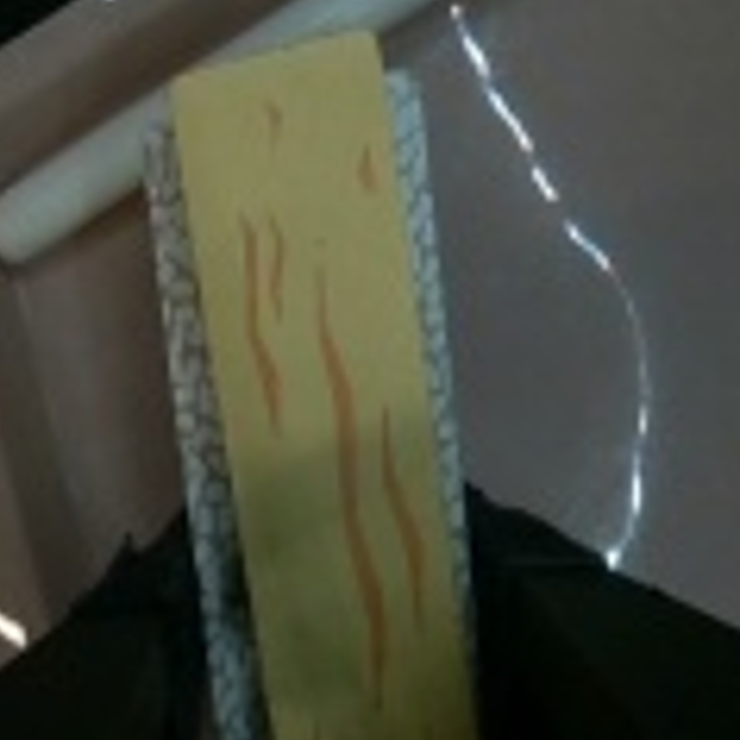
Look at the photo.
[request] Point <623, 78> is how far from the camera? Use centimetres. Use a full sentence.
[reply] The range from the camera to point <623, 78> is 16.7 cm.
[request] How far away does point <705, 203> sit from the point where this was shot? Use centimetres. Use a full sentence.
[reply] The estimated depth of point <705, 203> from the camera is 17.0 cm.
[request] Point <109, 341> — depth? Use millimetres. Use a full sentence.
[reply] The z-distance from the camera to point <109, 341> is 154 mm.
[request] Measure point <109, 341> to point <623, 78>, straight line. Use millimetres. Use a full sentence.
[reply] The actual distance between point <109, 341> and point <623, 78> is close to 90 mm.
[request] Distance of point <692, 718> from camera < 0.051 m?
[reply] Nope.
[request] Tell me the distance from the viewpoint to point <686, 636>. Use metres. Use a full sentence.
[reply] The range from the camera to point <686, 636> is 0.101 m.
